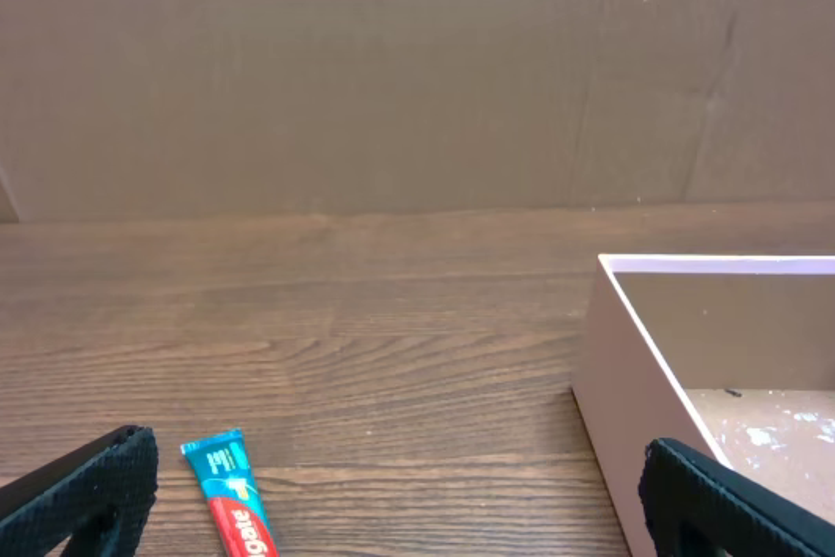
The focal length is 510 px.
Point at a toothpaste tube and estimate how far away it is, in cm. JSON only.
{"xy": [215, 454], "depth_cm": 29.1}
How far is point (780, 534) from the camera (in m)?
0.062
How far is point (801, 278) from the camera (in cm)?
29.1
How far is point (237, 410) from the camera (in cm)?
33.4
